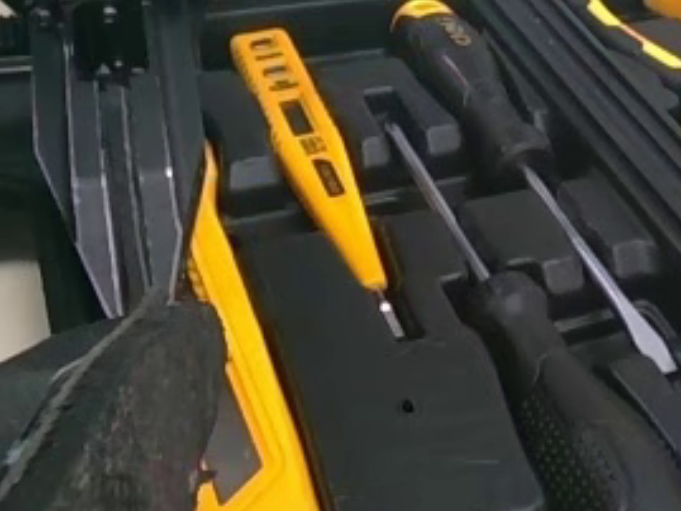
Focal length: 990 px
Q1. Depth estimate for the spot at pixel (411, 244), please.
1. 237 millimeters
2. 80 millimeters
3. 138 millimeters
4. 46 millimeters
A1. 1.

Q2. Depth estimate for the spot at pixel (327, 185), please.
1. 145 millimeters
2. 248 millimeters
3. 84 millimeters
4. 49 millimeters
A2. 2.

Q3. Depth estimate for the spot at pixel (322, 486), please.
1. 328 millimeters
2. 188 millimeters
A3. 2.

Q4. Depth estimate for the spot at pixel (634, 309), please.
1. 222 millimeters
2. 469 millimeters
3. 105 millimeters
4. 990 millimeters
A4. 1.

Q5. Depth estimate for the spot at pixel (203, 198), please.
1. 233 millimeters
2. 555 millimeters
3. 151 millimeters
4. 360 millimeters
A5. 1.

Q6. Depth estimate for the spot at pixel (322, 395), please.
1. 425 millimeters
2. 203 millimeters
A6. 2.

